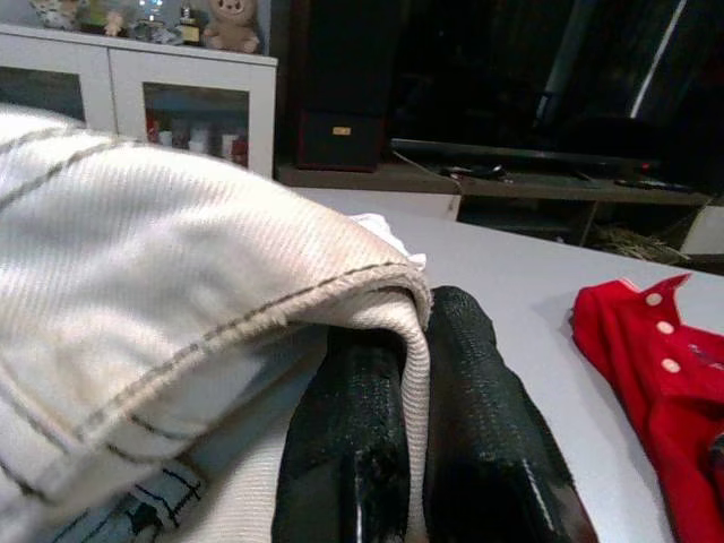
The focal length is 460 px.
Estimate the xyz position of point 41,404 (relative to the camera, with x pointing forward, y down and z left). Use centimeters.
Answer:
(6.6, 2.0, 4.6)

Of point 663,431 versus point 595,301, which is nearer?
point 663,431

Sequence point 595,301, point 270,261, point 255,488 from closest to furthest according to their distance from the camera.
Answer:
point 270,261, point 255,488, point 595,301

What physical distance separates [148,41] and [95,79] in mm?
153

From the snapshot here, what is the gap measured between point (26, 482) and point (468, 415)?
6.2 cm

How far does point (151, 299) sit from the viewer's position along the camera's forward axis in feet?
0.229

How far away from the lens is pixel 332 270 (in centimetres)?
6.6

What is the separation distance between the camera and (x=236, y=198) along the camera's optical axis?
6.9 centimetres

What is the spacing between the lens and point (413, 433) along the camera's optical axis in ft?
0.228

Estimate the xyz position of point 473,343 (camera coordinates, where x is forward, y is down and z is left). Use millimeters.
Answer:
(72, 12, -18)

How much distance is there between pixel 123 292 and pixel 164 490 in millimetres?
51

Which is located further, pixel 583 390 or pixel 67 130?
pixel 583 390

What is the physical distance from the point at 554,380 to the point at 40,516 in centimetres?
37.9

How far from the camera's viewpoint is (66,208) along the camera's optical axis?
6.8 centimetres

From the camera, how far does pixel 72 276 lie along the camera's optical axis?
0.070 metres

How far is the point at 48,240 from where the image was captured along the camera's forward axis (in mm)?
68

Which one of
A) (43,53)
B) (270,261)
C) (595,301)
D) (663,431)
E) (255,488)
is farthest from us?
(43,53)

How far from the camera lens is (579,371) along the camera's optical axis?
395 millimetres

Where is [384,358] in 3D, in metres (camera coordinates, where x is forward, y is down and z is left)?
(0.068, 0.013, -0.003)

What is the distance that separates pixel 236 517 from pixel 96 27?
148.8 cm

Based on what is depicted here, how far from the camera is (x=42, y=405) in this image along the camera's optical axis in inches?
2.60
